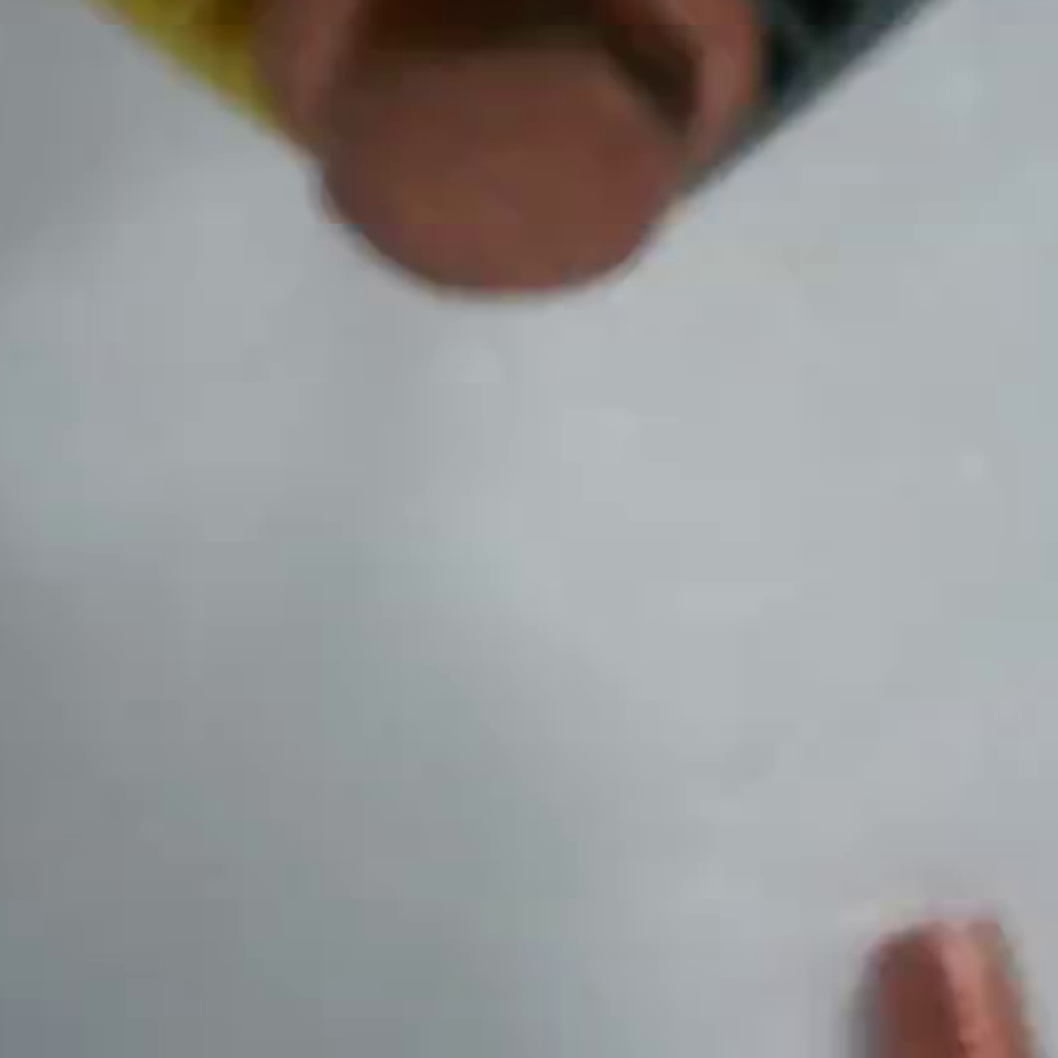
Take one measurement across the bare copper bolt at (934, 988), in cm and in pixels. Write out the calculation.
True size ~ 2.2 cm
Endpoints: (872, 988), (1019, 988)
Size in the image = 1019 - 872 = 147 px
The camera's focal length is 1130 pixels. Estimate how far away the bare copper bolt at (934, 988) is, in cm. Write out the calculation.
Depth = focal length * true size / size in the image = 1130 * 2.2 / 147 = 16.9 cm
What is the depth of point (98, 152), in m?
0.17
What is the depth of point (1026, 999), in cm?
18.0
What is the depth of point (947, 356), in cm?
16.2
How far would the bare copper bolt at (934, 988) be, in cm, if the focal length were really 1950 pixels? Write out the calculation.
Depth = focal length * true size / size in the image = 1950 * 2.2 / 147 = 29.2 cm
